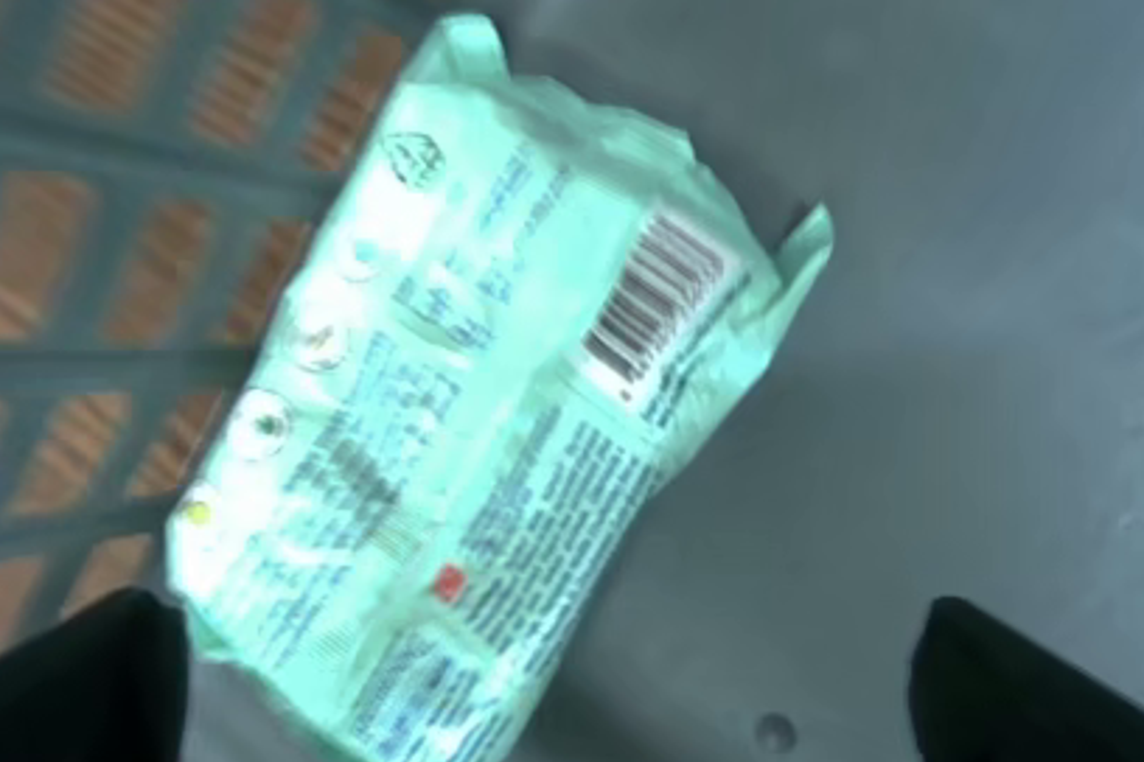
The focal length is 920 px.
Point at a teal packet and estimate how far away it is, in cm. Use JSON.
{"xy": [539, 306], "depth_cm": 14.3}
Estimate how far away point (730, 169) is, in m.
0.151
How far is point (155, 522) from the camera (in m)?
0.175
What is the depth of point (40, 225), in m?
0.120
